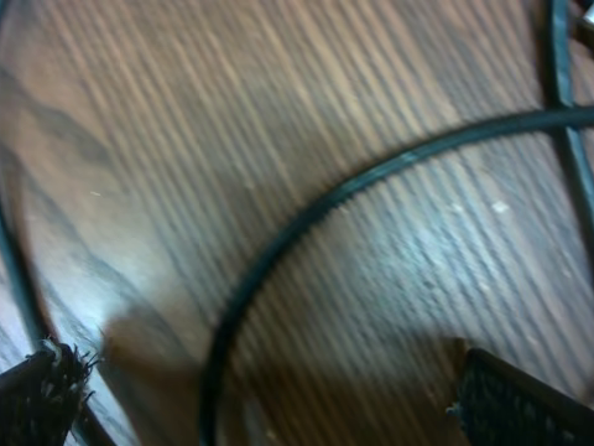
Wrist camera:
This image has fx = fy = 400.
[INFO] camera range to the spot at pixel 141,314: 10 cm
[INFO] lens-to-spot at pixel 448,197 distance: 10 cm
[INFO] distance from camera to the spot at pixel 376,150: 10 cm
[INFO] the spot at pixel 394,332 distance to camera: 10 cm
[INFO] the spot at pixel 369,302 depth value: 10 cm
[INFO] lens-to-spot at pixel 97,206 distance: 10 cm
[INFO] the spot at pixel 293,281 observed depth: 10 cm
